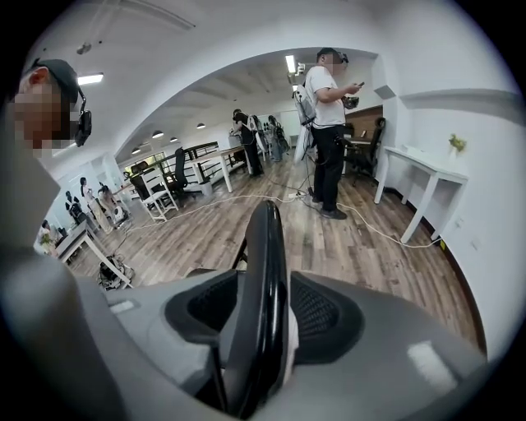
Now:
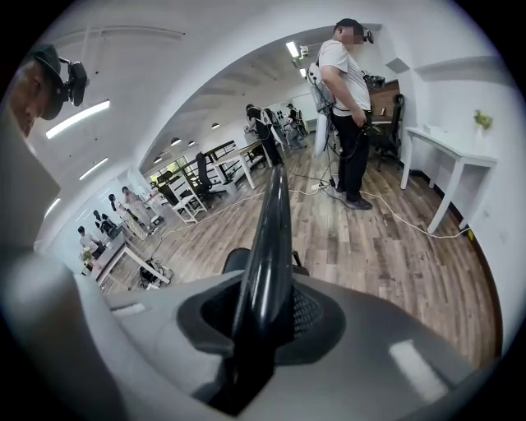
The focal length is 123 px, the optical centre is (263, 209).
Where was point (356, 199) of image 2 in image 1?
[332, 209]
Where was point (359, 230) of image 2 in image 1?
[334, 238]
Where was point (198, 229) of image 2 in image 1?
[166, 228]
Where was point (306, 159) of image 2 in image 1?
[286, 170]
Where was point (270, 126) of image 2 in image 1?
[256, 132]
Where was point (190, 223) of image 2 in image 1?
[158, 220]
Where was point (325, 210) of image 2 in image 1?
[301, 217]
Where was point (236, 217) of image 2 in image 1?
[208, 218]
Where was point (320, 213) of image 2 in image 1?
[295, 220]
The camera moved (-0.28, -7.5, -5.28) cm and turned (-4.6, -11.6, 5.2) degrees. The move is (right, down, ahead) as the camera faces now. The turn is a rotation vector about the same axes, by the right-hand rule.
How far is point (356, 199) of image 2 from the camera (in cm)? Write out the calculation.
Match in image 1: (332, 209)
Lens distortion: too large to triangulate
Depth by eye ~ 122.6 cm
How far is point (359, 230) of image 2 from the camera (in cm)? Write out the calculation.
Match in image 1: (334, 238)
Lens distortion: too large to triangulate
Depth by eye ~ 99.7 cm
